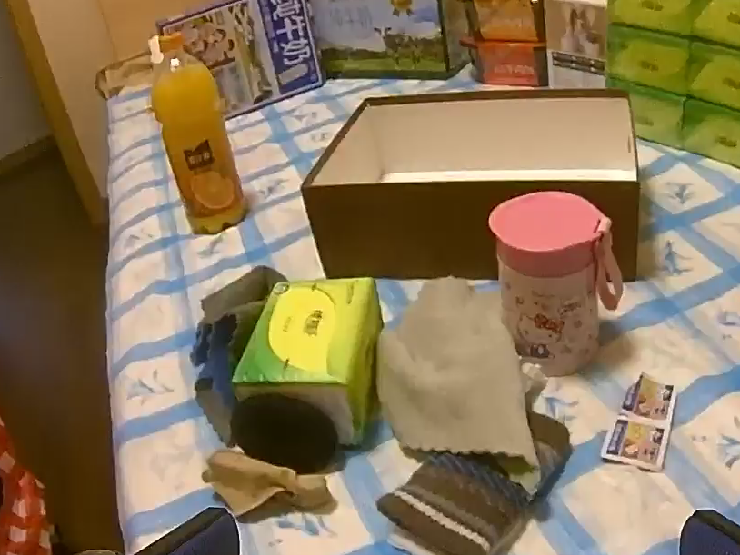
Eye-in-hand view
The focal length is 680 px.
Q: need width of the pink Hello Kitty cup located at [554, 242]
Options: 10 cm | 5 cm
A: 10 cm
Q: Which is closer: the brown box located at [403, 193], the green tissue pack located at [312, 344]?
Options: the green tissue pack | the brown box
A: the green tissue pack
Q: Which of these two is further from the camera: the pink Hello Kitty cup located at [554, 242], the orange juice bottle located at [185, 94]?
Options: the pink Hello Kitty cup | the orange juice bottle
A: the orange juice bottle
